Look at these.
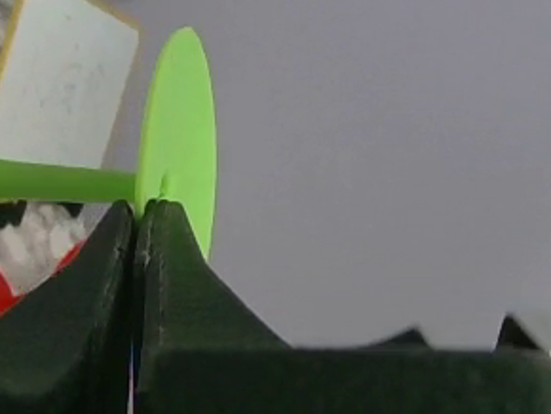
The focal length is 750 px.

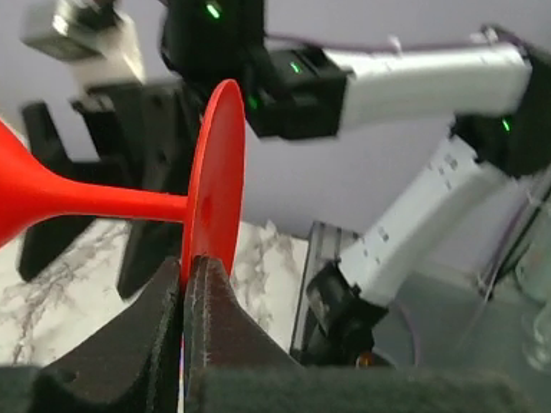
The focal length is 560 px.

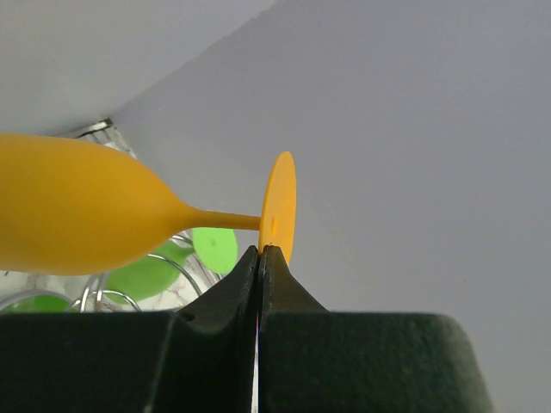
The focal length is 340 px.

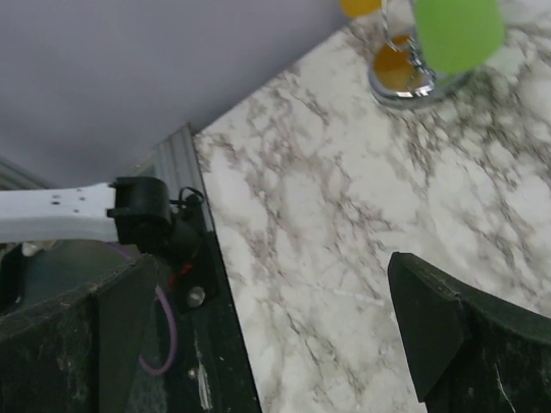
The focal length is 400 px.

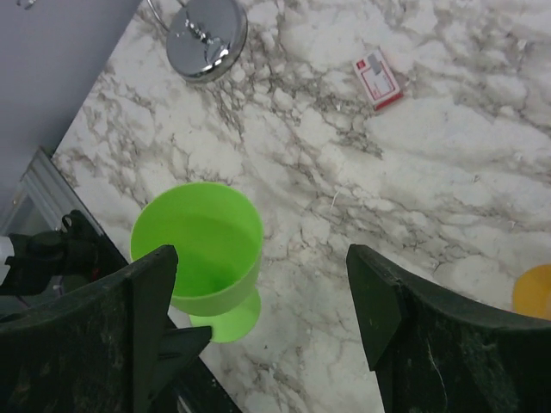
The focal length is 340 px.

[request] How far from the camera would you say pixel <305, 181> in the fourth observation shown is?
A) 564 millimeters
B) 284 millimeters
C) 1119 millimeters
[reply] A
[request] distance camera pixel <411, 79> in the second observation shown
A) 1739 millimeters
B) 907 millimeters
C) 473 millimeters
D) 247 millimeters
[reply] C
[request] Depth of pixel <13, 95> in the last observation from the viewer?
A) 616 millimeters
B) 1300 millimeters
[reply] A
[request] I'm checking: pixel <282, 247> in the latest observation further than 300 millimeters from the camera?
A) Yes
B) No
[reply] A
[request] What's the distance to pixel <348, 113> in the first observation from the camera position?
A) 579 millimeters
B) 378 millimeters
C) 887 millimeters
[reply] C
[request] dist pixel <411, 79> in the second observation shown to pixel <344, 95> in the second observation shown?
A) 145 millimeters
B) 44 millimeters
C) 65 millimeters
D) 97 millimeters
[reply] C
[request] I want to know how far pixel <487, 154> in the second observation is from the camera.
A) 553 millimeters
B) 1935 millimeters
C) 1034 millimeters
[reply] A
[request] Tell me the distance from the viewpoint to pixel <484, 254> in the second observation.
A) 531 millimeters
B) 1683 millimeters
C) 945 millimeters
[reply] C
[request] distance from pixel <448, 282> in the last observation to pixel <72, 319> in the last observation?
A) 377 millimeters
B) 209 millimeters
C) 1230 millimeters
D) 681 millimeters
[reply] A
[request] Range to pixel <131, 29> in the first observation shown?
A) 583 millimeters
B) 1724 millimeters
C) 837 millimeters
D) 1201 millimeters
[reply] C
